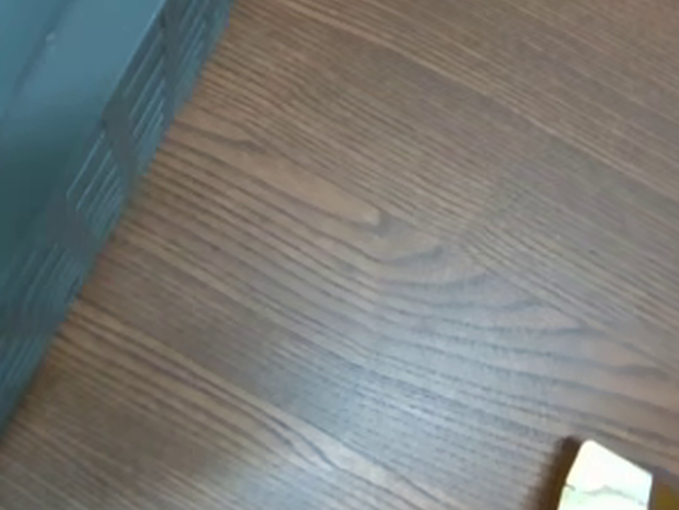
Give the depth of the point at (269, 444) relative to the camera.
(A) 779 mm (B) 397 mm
B
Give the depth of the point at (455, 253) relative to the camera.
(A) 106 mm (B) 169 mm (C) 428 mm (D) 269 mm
C
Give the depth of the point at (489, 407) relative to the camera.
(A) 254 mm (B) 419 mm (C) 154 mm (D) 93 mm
B
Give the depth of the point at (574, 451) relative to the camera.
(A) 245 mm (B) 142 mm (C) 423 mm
C
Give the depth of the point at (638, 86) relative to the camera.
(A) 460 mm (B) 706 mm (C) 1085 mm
A
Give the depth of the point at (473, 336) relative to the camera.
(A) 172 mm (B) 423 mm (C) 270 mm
B
